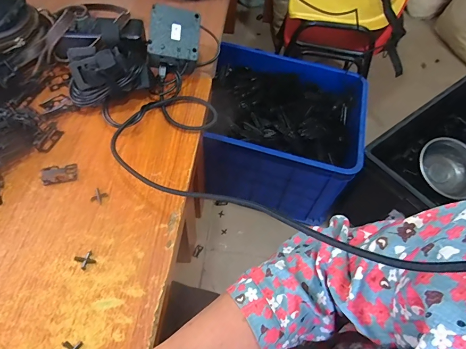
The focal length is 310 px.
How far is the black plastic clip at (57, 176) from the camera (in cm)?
37.2
